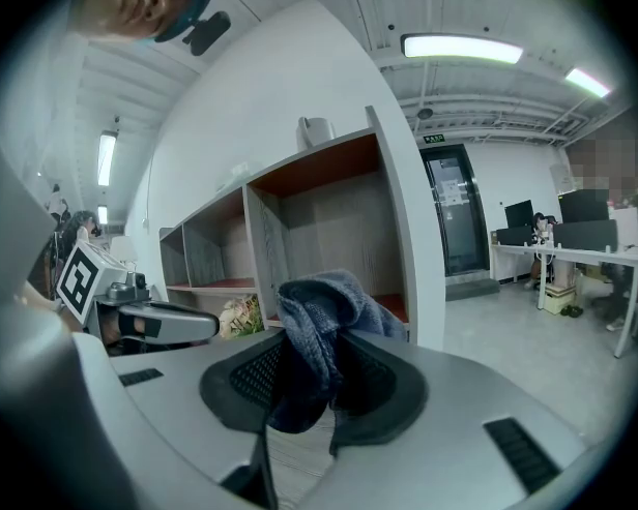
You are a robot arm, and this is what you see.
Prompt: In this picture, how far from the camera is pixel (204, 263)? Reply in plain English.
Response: Relative to the camera, pixel (204, 263) sits at a depth of 17.9in.

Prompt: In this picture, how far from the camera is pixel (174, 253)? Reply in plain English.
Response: Relative to the camera, pixel (174, 253) sits at a depth of 22.6in.

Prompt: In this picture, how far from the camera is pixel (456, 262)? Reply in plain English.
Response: Relative to the camera, pixel (456, 262) sits at a depth of 87.9in.

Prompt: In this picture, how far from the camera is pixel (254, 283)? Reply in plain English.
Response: Relative to the camera, pixel (254, 283) sits at a depth of 13.0in.

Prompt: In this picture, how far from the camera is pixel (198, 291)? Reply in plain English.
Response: Relative to the camera, pixel (198, 291) sits at a depth of 15.0in.

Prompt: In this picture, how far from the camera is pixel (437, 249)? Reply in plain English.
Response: Relative to the camera, pixel (437, 249) sits at a depth of 10.4in.

